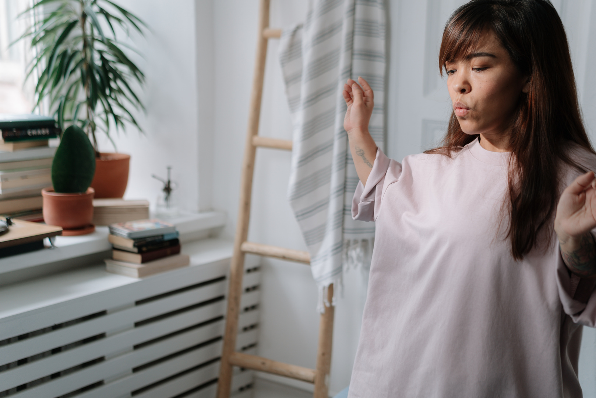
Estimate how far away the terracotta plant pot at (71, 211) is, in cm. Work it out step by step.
Edge pixels: (42, 211), (93, 211)
Actual size ~ 15.6 cm
Size in pixels = 93 - 42 = 51 px
Focal length ~ 530 px
Depth = focal length * actual size / size in pixels = 530 * 15.6 / 51 = 162.1 cm
